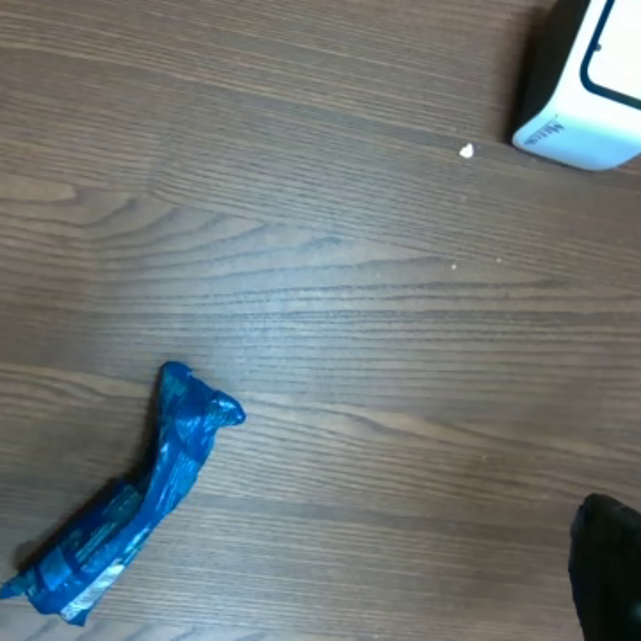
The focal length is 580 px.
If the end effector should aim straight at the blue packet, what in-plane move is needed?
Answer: 11.4 centimetres to the left, 21.5 centimetres down.
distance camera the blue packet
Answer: 34.2 centimetres.
